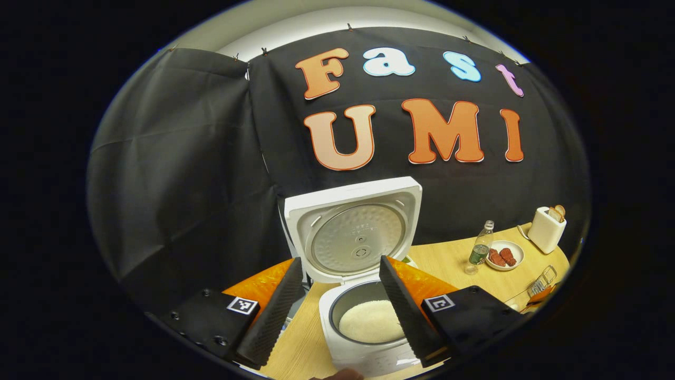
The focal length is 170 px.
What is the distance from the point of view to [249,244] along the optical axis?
0.692m

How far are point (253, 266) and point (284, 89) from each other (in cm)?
105.2

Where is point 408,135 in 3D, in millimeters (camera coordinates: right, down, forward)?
(278, -251, 591)

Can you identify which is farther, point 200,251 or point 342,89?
point 342,89

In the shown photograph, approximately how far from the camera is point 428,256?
576 millimetres

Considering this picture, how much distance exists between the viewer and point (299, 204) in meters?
0.244

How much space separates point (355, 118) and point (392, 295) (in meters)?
0.700

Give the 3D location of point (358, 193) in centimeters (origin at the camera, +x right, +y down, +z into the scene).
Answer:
(3.0, 0.4, 25.1)

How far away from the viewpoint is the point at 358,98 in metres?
0.611

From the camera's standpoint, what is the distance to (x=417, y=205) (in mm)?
275

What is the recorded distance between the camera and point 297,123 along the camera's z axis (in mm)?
770

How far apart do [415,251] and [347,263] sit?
458 mm

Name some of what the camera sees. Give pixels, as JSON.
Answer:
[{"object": "inner pot", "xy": [372, 319]}, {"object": "white rice cooker", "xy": [369, 358]}]

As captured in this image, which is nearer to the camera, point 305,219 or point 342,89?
point 305,219

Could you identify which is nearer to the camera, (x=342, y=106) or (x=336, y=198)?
(x=336, y=198)

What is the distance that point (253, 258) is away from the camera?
699 mm

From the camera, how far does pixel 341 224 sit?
27.4 cm

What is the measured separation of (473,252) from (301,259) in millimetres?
500
